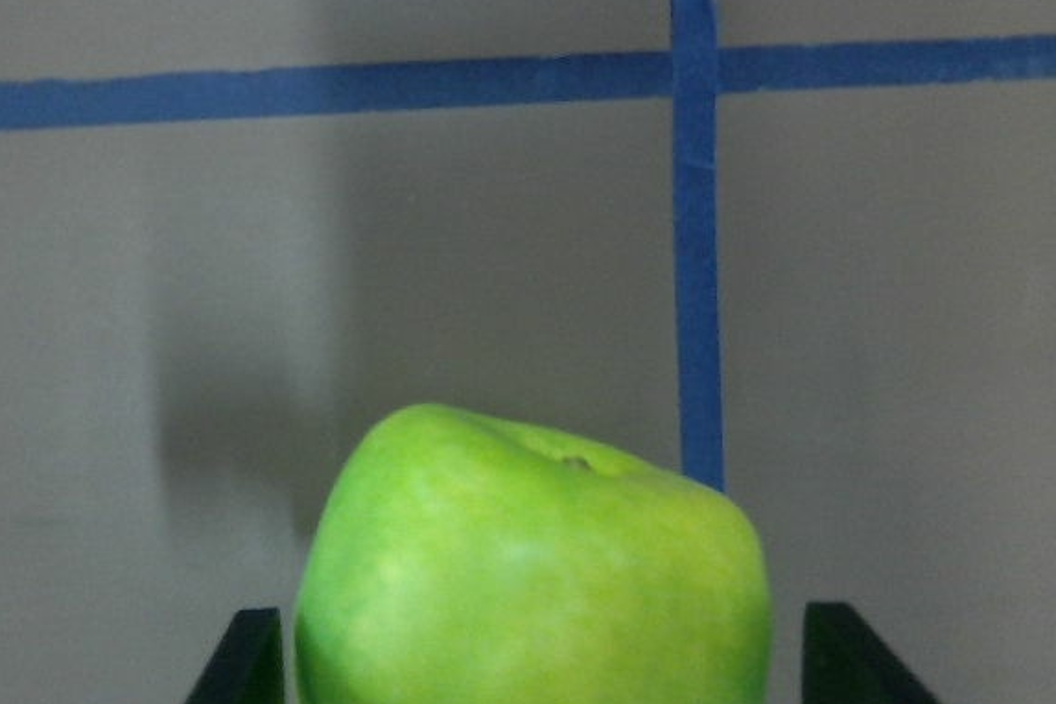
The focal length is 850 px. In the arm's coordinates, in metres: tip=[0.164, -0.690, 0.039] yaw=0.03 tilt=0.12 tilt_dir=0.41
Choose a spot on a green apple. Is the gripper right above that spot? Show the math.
Green apple: pixel (526, 590)
Going straight down, the gripper lands at: (537, 624)
Offset right in the picture ≈ -0.005 m
Offset up in the picture ≈ 0.013 m
Picture right, in the arm's axes = (cos(yaw), sin(yaw)) = (cos(0.03), sin(0.03)) = (1.000, 0.030)
Picture up, in the arm's axes = (-sin(yaw), cos(yaw)) = (-0.030, 1.000)
Move = offset right × picture right + offset up × picture up = -0.005 × (1.000, 0.030) + 0.013 × (-0.030, 1.000) = (-0.005, 0.013) m
Target = tip + move = (0.164, -0.690) + (-0.005, 0.013) = (0.159, -0.677) m
Distance to move = √((-0.005)² + 0.013²) = 0.014 m
Lined up (within 0.02 m)? 0.014 < 0.02, so yes
